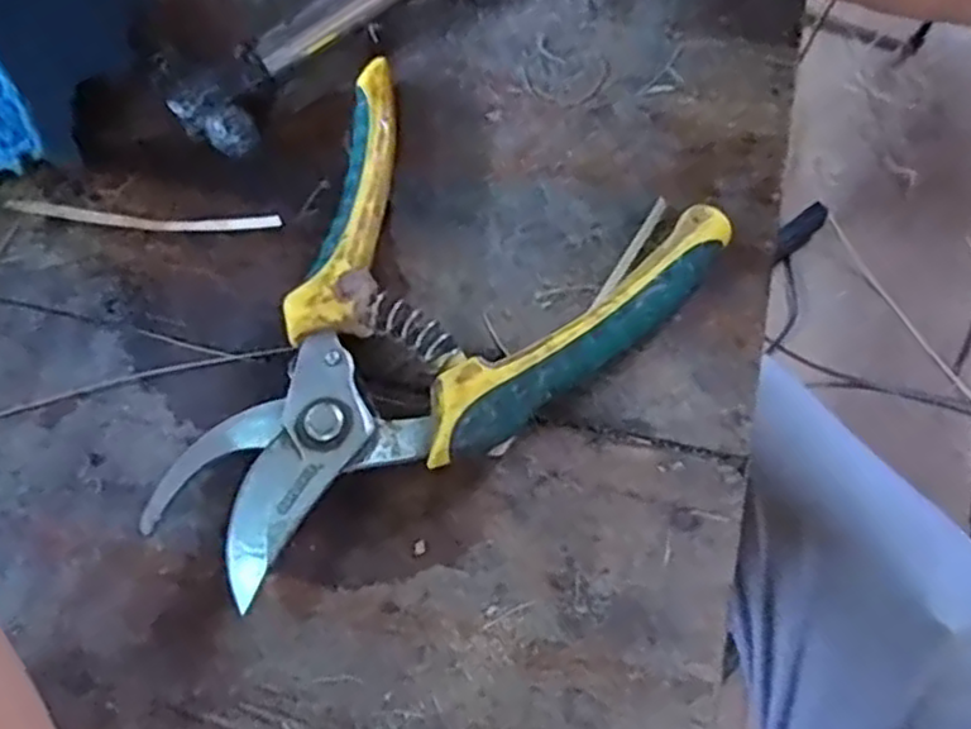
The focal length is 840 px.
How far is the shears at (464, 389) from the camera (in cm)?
27.2
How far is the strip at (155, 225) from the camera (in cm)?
29.2
